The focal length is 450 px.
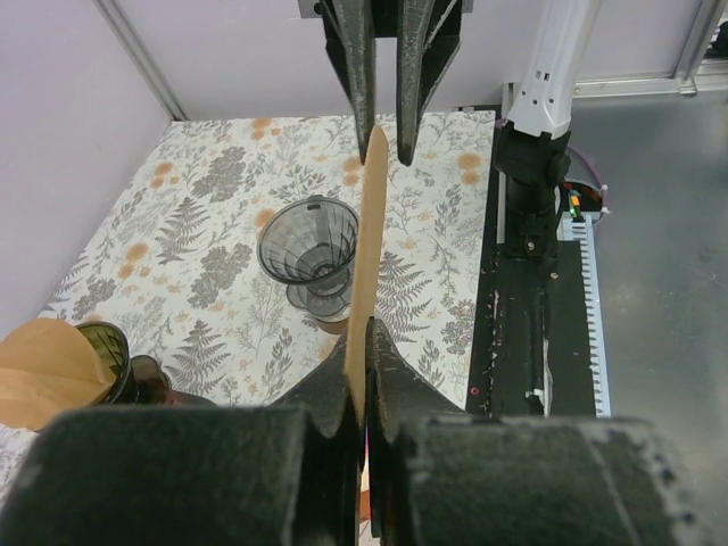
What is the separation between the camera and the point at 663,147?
676mm

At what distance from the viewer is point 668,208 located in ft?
2.012

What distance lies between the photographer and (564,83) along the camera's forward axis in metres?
0.484

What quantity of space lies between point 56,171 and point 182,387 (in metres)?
0.468

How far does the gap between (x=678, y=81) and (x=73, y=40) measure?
1053 mm

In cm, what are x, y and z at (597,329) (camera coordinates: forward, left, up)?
(53.7, -27.5, -6.7)

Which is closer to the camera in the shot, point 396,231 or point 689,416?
point 689,416

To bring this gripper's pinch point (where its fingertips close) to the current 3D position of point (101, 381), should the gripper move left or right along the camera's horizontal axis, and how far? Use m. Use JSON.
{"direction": "left", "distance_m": 0.226}

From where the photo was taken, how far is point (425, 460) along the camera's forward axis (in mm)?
33

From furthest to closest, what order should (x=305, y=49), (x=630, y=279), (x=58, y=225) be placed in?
(x=305, y=49)
(x=58, y=225)
(x=630, y=279)

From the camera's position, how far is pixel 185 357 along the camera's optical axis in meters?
0.634

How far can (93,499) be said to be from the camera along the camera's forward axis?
30 mm

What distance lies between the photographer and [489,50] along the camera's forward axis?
78.0cm

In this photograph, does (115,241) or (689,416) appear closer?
(689,416)

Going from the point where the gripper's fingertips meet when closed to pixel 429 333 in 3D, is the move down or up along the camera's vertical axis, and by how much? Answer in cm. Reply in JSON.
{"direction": "down", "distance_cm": 5.8}

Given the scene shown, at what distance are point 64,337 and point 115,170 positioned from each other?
61.8 cm

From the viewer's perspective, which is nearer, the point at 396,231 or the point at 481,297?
the point at 481,297

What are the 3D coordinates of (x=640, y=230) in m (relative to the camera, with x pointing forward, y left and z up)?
(0.603, -0.368, 0.060)

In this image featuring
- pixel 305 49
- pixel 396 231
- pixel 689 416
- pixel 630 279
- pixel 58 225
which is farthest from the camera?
pixel 305 49

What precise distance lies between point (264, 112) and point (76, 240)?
1.508 ft

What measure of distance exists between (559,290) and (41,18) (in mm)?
913

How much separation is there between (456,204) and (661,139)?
1.095ft

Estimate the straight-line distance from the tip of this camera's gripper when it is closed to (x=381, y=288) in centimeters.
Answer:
48.7

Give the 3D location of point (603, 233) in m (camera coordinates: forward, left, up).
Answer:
(0.612, -0.321, 0.056)

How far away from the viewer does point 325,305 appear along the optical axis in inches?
18.58

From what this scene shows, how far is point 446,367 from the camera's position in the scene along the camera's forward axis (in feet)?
1.806

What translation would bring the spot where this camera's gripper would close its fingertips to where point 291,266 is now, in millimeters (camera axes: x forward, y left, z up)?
(315, 80, 27)
